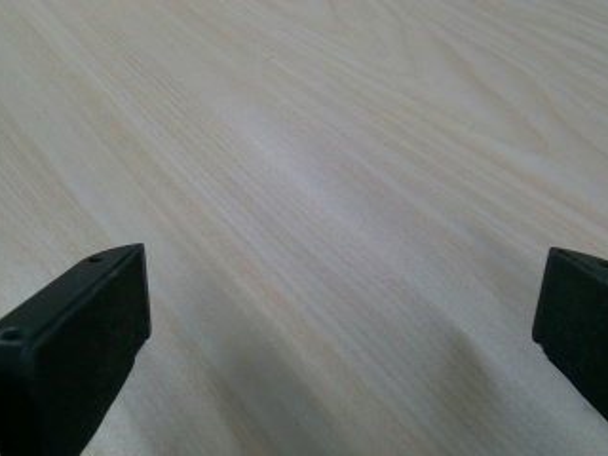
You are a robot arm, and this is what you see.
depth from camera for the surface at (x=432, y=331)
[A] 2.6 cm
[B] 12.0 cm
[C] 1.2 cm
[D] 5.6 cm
[B] 12.0 cm
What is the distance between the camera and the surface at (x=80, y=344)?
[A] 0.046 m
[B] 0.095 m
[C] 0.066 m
[C] 0.066 m
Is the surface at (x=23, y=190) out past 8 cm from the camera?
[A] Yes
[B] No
[A] Yes
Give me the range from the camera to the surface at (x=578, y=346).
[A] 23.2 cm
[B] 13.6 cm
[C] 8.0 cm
[C] 8.0 cm
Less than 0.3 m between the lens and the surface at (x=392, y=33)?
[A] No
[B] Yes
[B] Yes
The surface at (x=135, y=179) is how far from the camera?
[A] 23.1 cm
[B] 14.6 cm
[B] 14.6 cm
